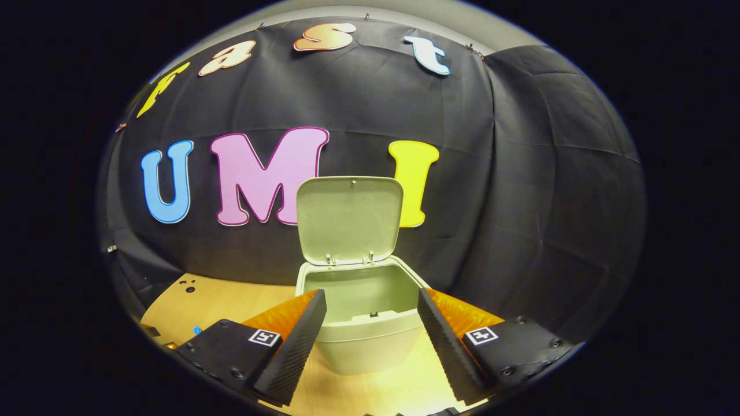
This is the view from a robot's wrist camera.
**Question:** Tell me how far it is between the bin at <370, 340> and point <425, 191>. Reply in plain English.
**Answer:** A string stretched from the bin at <370, 340> to point <425, 191> would measure 48.2 centimetres.

**Question:** Let me know the depth of the bin at <370, 340>. Reply in plain English.
**Answer:** From the lens, the bin at <370, 340> is about 19.4 centimetres away.

**Question:** Is point <319, 113> nearer to the camera than point <425, 191>, or the other way round? Reply in plain English.
**Answer:** Looking at point <425, 191> and point <319, 113>, what sits nearer the lens is point <319, 113>.

**Question:** How far into the scene is point <378, 133>, counting from the camera? Reply in plain English.
**Answer:** Point <378, 133> appears at a camera distance of 46.0 centimetres.

**Question:** am i right that point <470, 239> is further from camera than point <469, 178>
**Answer:** Yep.

**Question:** Based on this photo, what's the distance between point <410, 250> and point <378, 133>? Reply in plain English.
**Answer:** From point <410, 250> to point <378, 133> it is 44.7 centimetres.

